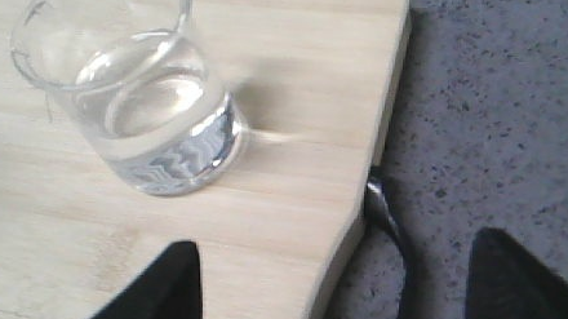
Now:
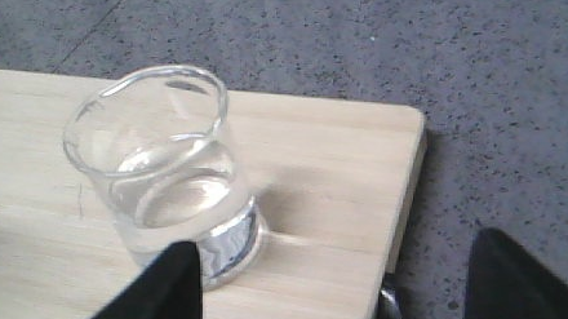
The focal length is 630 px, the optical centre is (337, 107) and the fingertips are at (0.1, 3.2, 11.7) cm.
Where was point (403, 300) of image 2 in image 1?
[390, 190]
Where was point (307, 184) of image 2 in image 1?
[286, 76]
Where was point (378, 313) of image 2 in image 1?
[365, 206]
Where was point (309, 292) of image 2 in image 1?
[292, 190]
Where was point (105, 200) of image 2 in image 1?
[69, 112]
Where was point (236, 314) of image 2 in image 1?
[222, 216]
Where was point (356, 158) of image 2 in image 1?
[337, 45]
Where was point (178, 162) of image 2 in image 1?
[143, 68]
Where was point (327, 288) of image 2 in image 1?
[311, 185]
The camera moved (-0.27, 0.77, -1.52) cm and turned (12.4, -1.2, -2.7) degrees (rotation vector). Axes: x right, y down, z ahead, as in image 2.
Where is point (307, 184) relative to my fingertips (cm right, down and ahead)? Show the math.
Match in image 1: (286, 76)
Lens distortion: small
With the camera's turn undone = (286, 76) rotated by (-12.4, 1.2, 2.7) degrees = (297, 211)
Shift in y = 211 - 184 = 27 px
Pixels from centre = 211 - 107 = 104 px
Depth = (focal length * move down - pixels from centre * move ahead) / shift = (630 * 0.77 - 104 * (-1.52)) / 27 = (485.1 - (-158.08)) / 27 = 643.18 / 27 = 23.8 cm
Right of the camera = (x - centre x) * depth / focal length = (307 - 337) * 23.8 / 630 = -1.1 cm
Down from the camera = (y - centre y) * depth / focal length = (184 - 107) * 23.8 / 630 = 2.9 cm
Offset = (right, down, depth) - fingertips = (-1.1, 2.9, 23.8) - (0.1, 3.2, 11.7) = (-1.2, -0.3, 12.1) cm
Between the fingers? no
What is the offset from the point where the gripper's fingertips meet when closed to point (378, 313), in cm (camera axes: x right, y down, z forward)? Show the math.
Match in image 1: (365, 206)
Lens distortion: small
With the camera's turn undone = (365, 206) rotated by (-12.4, 1.2, 2.7) degrees = (372, 355)
Shift in y = 355 - 313 = 42 px
Pixels from centre = 355 - 107 = 248 px
Depth = (focal length * move down - pixels from centre * move ahead) / shift = (630 * 0.77 - 248 * (-1.52)) / 42 = (485.1 - (-376.96)) / 42 = 862.06 / 42 = 20.5 cm
Right of the camera = (x - centre x) * depth / focal length = (378 - 337) * 20.5 / 630 = 1.3 cm
Down from the camera = (y - centre y) * depth / focal length = (313 - 107) * 20.5 / 630 = 6.7 cm
Offset = (right, down, depth) - fingertips = (1.3, 6.7, 20.5) - (0.1, 3.2, 11.7) = (1.2, 3.5, 8.8) cm
Between the fingers? no
